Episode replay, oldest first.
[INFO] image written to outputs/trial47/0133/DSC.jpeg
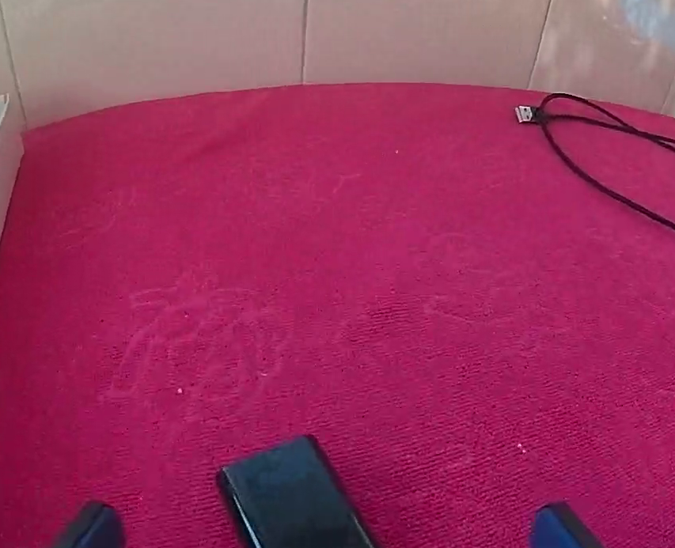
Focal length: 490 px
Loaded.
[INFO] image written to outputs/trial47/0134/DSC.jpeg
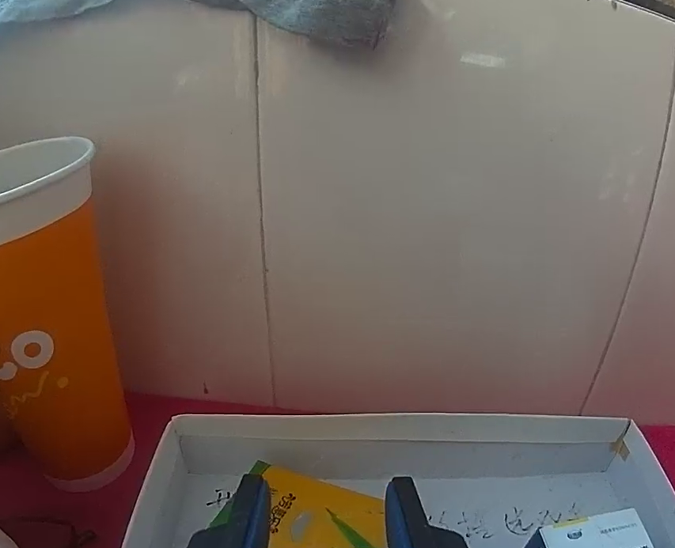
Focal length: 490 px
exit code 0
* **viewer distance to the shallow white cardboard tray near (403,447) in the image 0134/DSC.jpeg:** 9.1 inches
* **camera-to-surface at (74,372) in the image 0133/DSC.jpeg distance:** 5.9 inches
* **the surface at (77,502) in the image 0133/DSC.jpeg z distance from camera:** 4.6 inches
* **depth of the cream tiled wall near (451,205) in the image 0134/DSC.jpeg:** 8.9 inches
